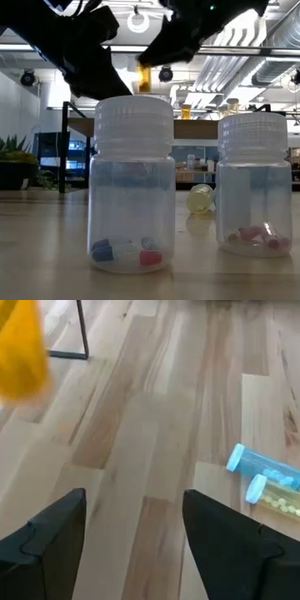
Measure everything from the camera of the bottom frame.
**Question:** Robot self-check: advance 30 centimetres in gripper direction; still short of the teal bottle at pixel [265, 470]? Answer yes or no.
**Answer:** no

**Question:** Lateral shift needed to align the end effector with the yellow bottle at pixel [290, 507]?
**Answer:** right: 14.2 centimetres

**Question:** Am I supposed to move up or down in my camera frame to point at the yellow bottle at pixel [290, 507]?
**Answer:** down

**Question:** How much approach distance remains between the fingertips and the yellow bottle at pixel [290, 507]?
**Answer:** around 11.1 centimetres

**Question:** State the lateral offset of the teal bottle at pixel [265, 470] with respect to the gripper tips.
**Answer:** right: 12.6 centimetres

